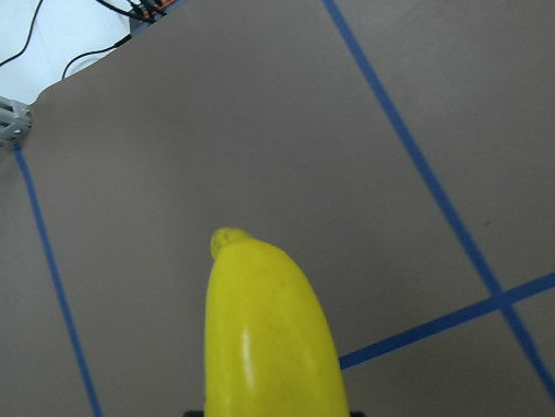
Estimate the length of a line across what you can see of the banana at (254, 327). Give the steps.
Physical size ~ 3.8 cm
Edges: (205, 327), (328, 327)
Size in the image = 328 - 205 = 123 px
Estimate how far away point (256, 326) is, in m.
0.150
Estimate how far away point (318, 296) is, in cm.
44.6
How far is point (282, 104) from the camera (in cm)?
49.3
